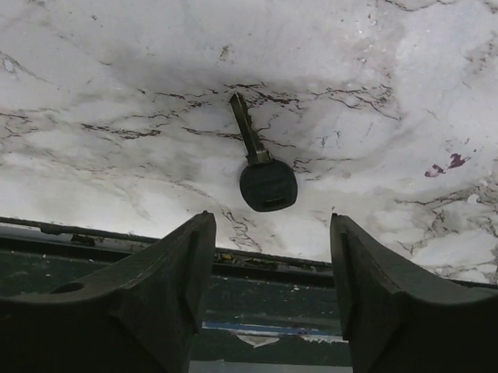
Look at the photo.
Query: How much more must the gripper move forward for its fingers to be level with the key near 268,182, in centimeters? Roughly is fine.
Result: Roughly 2 centimeters.
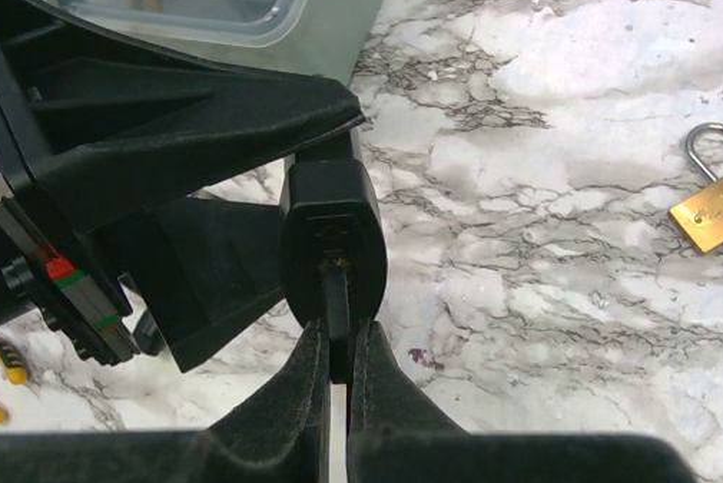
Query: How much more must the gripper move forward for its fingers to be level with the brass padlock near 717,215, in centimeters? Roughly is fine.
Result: Roughly 14 centimeters.
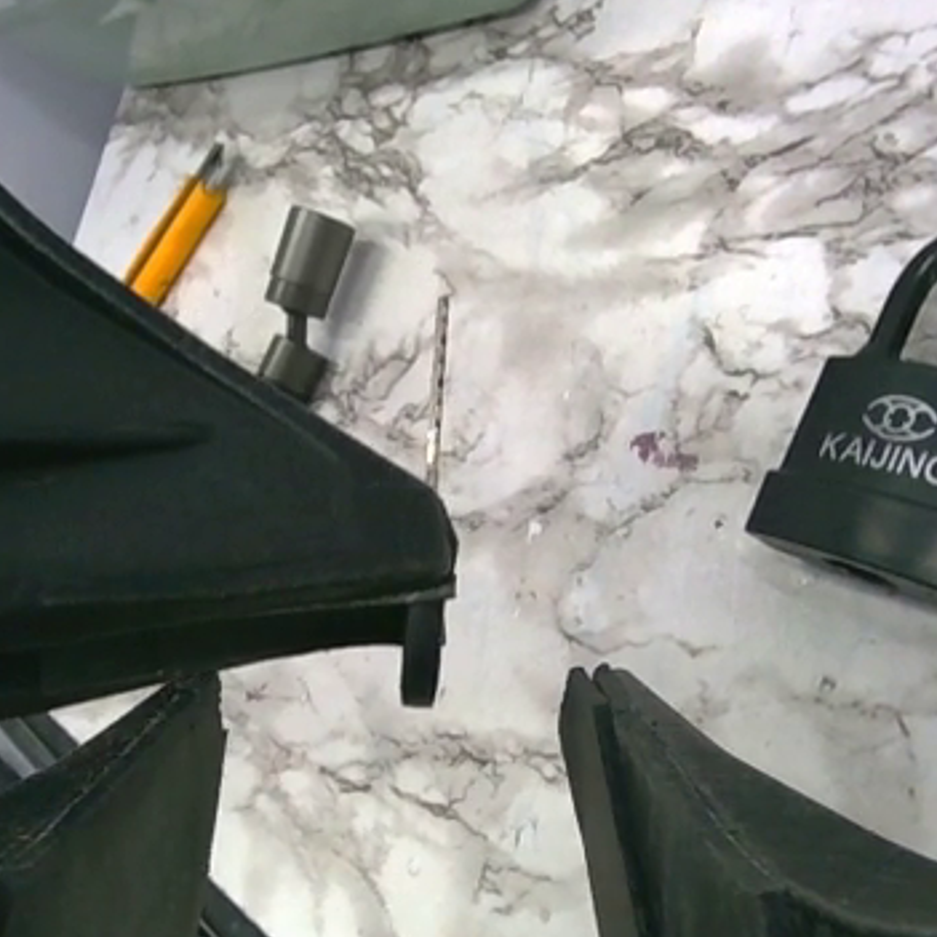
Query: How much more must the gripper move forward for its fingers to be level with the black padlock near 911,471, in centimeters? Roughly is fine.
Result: Roughly 8 centimeters.
